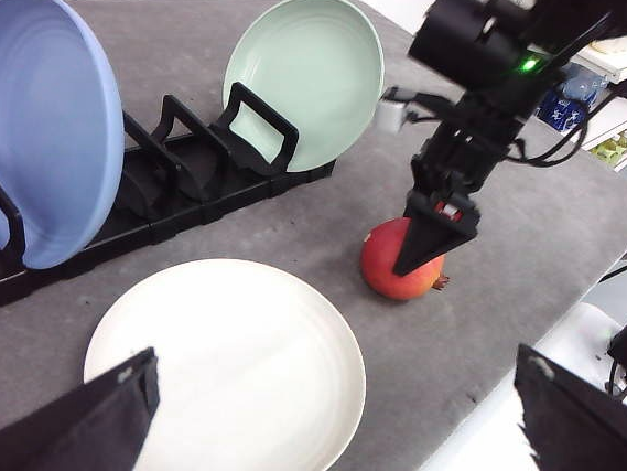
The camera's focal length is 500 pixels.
The segment joining point (225, 430) and the black rack at (191, 185) has a length of 23.2 cm.
Point (565, 357) appears at a camera distance of 49.7 cm.
Looking through the camera, the black rack at (191, 185) is about 48.7 cm away.
Seen from the camera, point (10, 301) lies at a depth of 39.7 cm.
Looking through the camera, point (327, 39) is about 59.0 cm away.
